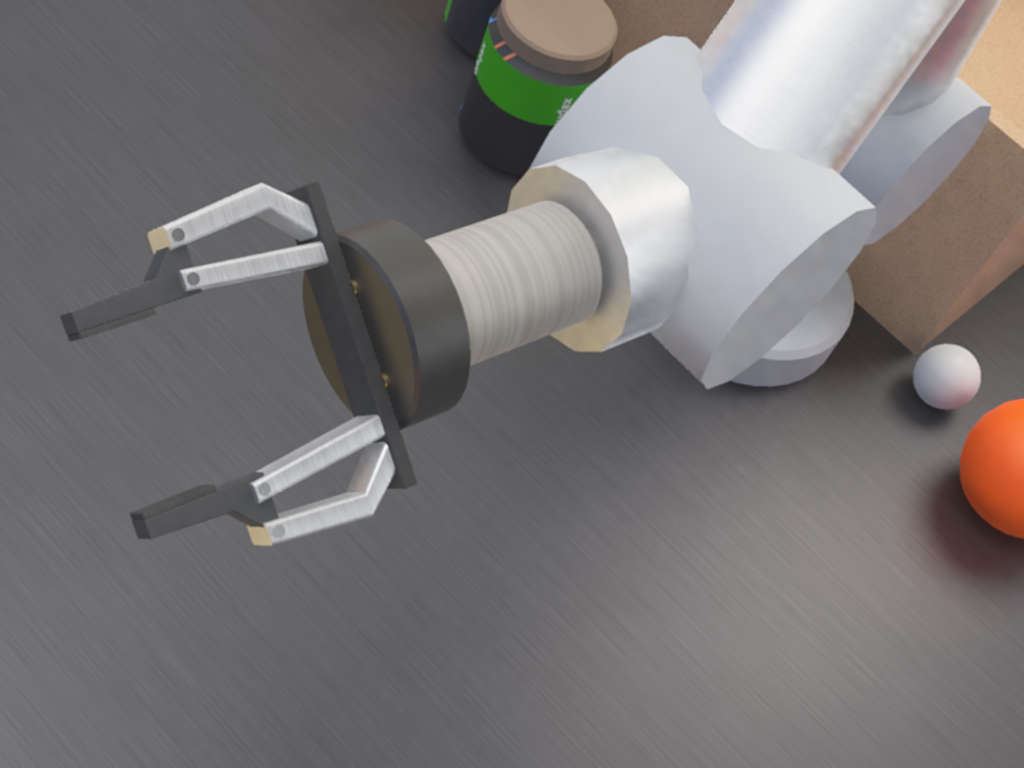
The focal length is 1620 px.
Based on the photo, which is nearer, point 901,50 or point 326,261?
point 326,261

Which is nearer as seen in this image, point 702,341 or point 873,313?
point 702,341

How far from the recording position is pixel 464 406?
0.91 meters

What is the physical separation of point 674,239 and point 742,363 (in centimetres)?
8.7

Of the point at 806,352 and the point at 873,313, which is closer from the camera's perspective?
the point at 806,352

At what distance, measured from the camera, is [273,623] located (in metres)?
0.80

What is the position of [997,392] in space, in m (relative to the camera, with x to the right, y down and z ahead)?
(0.306, 0.005, 1.020)

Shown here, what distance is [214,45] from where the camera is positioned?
3.337ft

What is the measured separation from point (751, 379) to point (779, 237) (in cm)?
36.5

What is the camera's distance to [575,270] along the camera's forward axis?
594 millimetres

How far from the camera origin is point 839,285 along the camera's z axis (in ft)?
3.24

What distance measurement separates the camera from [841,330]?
969 mm

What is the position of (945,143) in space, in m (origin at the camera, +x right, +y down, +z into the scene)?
(0.223, -0.124, 0.832)

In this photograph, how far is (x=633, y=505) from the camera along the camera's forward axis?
35.33 inches

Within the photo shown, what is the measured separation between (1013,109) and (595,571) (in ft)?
1.79

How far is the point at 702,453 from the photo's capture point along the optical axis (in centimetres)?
93.1

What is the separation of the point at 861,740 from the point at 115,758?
38.0 cm
